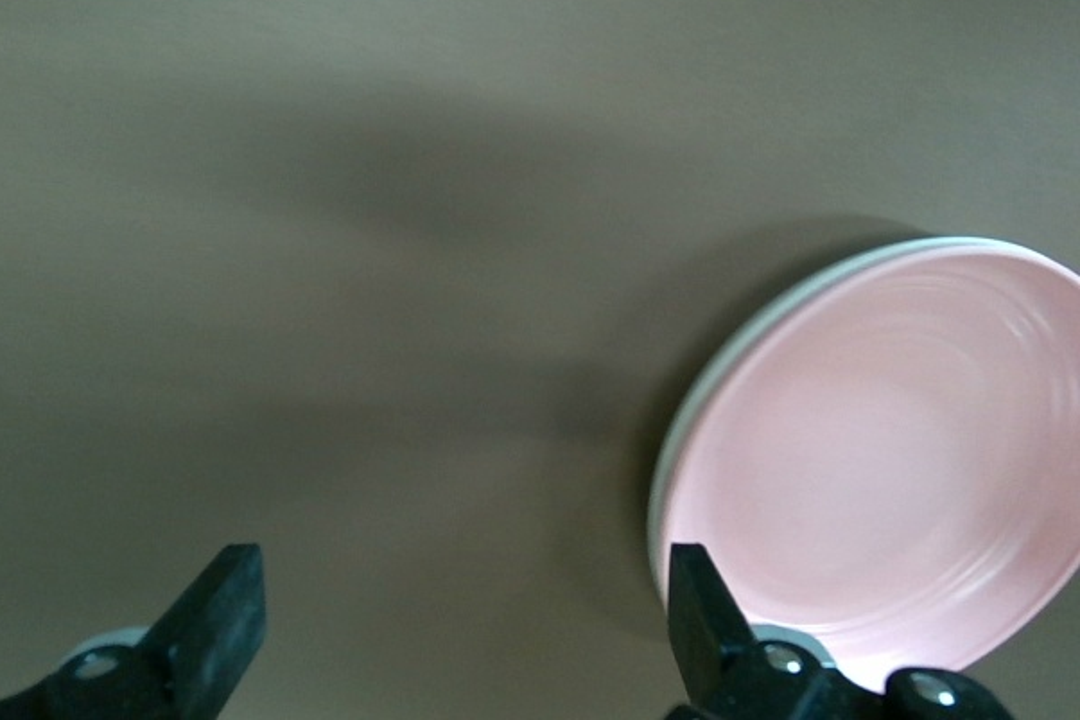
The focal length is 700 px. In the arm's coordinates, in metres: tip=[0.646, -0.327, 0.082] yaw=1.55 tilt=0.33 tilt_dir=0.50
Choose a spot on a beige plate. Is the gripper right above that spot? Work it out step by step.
Beige plate: pixel (722, 381)
Where the gripper would land: (438, 385)
Gap right in the picture ≈ 0.097 m
Gap up in the picture ≈ 0.000 m
Picture right, in the arm's axes = (cos(yaw), sin(yaw)) = (cos(1.55), sin(1.55)) = (0.021, 1.000)
Picture up, in the arm's axes = (-sin(yaw), cos(yaw)) = (-1.000, 0.021)
Move = gap right * picture right + gap up * picture up = 0.097 * (0.021, 1.000) + 0.000 * (-1.000, 0.021) = (0.002, 0.097) m
New position = tip + move = (0.646, -0.327) + (0.002, 0.097) = (0.648, -0.230) m
Distance to move = sqrt(0.002^2 + 0.097^2) = 0.097 m
Lined up (within 0.02 m)? 0.097 >= 0.02, so no
